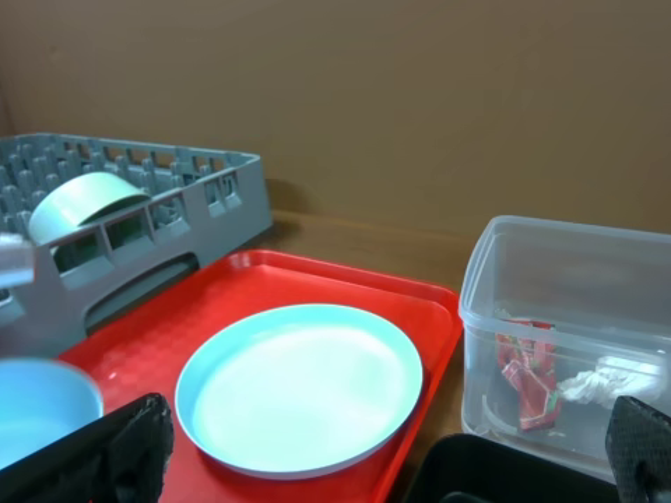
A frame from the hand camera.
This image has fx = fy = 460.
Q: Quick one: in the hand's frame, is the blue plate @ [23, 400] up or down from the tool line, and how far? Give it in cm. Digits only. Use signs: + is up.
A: -14.8
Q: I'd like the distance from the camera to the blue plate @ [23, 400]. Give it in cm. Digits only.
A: 30.4
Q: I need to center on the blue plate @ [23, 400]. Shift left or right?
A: left
